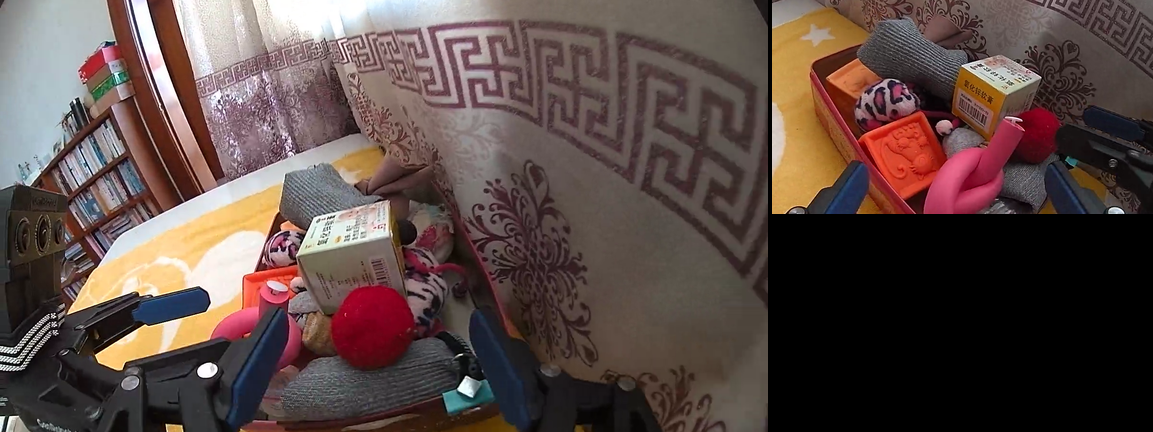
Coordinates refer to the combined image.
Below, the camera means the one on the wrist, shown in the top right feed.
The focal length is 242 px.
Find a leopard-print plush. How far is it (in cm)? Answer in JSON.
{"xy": [884, 102], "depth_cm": 17.0}
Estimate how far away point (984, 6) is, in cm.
25.3
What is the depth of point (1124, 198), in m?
0.244
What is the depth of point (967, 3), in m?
0.263
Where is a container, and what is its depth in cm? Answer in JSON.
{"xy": [843, 134], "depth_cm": 18.1}
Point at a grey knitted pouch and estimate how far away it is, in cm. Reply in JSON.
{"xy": [910, 51], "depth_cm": 18.6}
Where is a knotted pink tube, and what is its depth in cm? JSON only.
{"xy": [964, 192], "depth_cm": 14.0}
